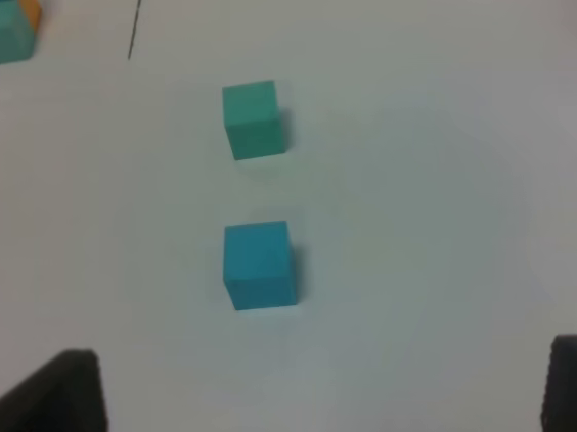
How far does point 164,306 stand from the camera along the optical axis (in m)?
0.403

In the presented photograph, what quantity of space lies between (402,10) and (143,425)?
44.7cm

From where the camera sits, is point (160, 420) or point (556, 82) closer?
point (160, 420)

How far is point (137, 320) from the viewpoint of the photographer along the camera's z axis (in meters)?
0.398

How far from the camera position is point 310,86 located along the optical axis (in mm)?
539

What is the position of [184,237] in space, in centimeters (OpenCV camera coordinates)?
(-7.4, 1.5, 43.9)

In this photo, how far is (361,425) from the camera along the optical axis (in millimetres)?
343

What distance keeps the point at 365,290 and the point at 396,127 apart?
15.8 cm

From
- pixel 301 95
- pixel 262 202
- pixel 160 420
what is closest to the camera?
pixel 160 420

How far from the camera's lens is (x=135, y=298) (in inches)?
16.09

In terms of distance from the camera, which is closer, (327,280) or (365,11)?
(327,280)

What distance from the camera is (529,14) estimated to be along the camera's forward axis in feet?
1.902

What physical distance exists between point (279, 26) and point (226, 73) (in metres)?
0.083

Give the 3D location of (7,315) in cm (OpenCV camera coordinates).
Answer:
(-18.3, 6.5, 40.7)

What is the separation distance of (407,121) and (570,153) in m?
0.123

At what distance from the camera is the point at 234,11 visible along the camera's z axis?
0.623 meters

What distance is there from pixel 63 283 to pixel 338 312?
187 mm

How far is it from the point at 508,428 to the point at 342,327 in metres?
0.109

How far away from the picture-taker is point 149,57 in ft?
1.909

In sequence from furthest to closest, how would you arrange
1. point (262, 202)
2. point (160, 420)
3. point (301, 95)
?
1. point (301, 95)
2. point (262, 202)
3. point (160, 420)

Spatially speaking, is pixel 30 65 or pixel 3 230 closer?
pixel 3 230

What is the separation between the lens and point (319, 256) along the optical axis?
419 mm

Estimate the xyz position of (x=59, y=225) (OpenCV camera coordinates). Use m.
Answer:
(-0.167, 0.007, 0.455)
